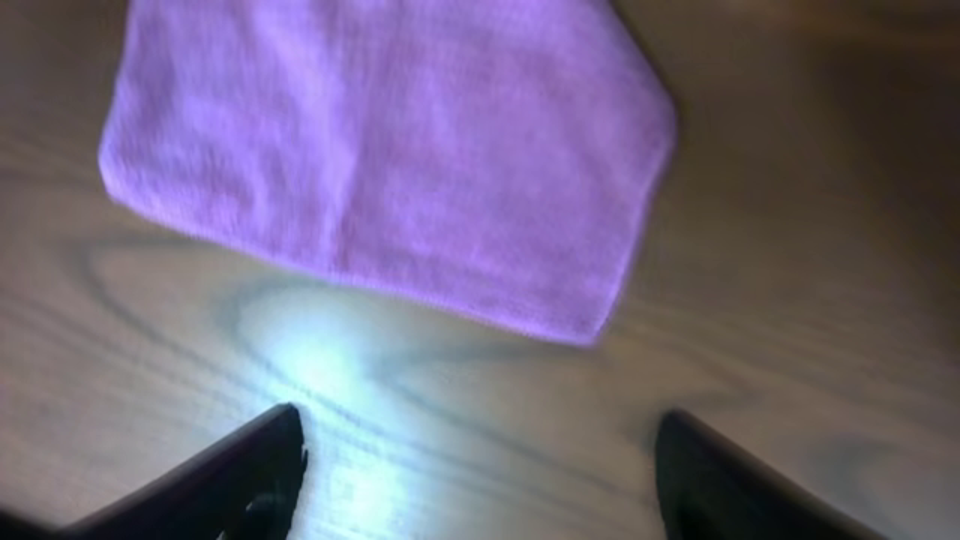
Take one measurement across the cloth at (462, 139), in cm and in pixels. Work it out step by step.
Physical span: about 29.1 cm
Edges: (125, 47), (651, 191)
Span in pixels = sqrt((651 - 125)^2 + (191 - 47)^2) = 545 px
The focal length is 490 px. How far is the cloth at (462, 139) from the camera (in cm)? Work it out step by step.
Depth = focal length * physical span / span in pixels = 490 * 29.1 / 545 = 26.2 cm
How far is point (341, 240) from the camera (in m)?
0.26
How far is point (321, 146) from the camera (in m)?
0.25
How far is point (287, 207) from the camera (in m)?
0.26
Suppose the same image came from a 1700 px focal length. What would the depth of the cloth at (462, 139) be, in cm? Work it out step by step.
Depth = focal length * physical span / span in pixels = 1700 * 29.1 / 545 = 90.8 cm
